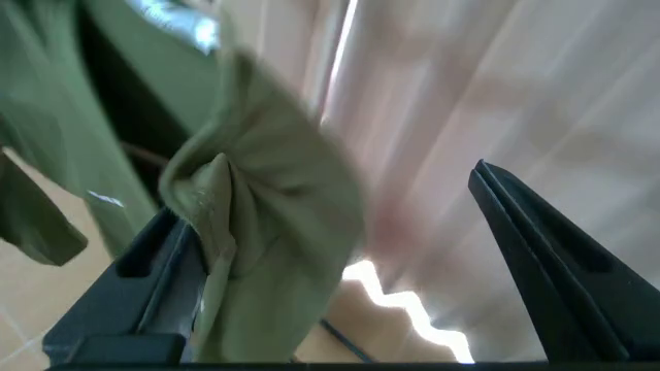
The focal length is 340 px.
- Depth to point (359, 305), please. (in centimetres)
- Estimated at 108.1 centimetres.
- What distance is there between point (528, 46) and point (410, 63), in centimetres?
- About 19.0 centimetres, straight-line.
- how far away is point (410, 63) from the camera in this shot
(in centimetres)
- Depth: 61.6 centimetres.
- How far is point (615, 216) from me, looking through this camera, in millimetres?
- Its depth is about 589 millimetres.
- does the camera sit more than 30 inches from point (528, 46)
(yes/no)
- no
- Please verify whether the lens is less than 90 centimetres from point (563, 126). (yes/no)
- yes
